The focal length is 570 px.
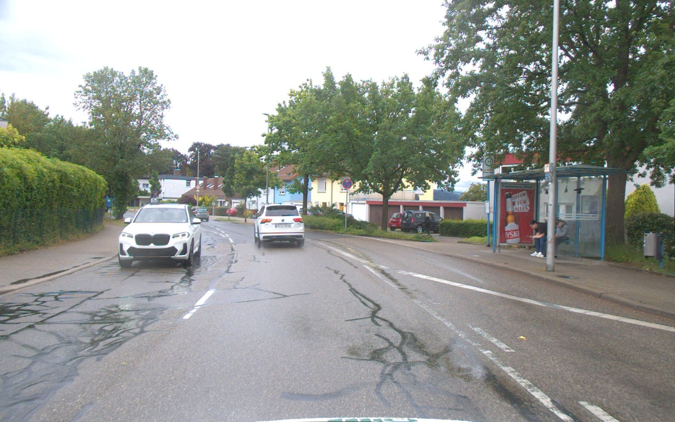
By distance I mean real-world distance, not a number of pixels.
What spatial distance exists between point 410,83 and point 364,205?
26.6m

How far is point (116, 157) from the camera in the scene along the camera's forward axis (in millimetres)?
47100

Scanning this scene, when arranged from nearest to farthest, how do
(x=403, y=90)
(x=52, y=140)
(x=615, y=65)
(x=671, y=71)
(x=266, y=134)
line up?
(x=671, y=71) → (x=615, y=65) → (x=403, y=90) → (x=266, y=134) → (x=52, y=140)

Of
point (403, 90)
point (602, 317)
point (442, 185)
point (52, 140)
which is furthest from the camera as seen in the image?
point (52, 140)

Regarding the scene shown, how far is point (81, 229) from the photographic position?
26.3 m

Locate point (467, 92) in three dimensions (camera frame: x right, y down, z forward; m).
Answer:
(3.90, -3.45, 17.86)

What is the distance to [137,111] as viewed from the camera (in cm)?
4630

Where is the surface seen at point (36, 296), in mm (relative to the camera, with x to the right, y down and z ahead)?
(-5609, 1545, 10397)

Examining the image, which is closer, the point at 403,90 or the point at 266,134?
the point at 403,90

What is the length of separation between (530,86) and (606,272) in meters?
7.69

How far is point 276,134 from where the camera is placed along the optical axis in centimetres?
4056

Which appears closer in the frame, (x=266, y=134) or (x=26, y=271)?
(x=26, y=271)

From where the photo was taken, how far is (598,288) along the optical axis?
989 centimetres

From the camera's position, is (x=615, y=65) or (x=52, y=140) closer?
(x=615, y=65)

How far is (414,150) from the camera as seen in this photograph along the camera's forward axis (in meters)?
31.3

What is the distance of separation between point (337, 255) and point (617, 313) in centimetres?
1105

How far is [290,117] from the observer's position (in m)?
40.8

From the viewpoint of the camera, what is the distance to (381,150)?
30.8 m

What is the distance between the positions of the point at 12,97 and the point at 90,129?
11.4 meters

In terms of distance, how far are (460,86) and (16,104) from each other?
47.9m

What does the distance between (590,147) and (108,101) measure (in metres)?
39.1

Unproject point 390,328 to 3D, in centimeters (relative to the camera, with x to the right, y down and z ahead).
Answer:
(61, 148, 729)

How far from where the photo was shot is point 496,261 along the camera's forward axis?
14.5 m
